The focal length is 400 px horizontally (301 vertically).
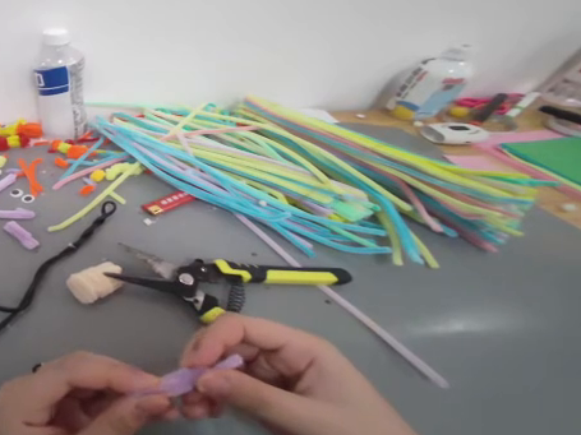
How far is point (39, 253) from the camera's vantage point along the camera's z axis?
1.125ft

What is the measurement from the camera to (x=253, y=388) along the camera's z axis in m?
0.232

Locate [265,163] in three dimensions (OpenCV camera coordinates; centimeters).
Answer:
(-1.6, -7.3, 48.3)

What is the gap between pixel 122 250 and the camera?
0.365 m

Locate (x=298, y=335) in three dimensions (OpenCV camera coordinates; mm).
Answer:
(0, 81, 268)

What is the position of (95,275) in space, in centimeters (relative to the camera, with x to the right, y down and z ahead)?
(-14.4, 7.4, 33.2)

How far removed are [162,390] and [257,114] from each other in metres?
0.463

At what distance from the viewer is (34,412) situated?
0.195m

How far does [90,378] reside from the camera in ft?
0.661

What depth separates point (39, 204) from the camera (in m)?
0.381

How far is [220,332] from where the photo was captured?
0.811ft

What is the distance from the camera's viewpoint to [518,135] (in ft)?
2.516

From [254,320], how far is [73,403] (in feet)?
0.381

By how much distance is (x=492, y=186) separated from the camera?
1.614ft
